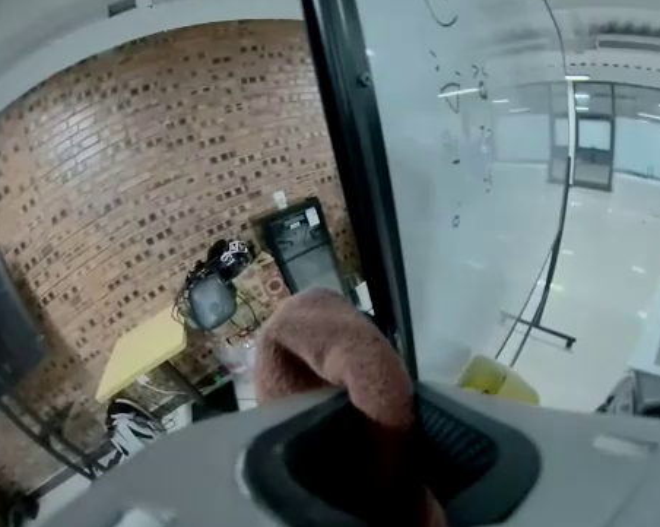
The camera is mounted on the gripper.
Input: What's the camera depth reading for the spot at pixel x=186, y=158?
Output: 1.23 meters
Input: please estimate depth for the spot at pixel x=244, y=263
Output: 1.34 meters
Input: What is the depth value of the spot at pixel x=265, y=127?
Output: 1.41 meters
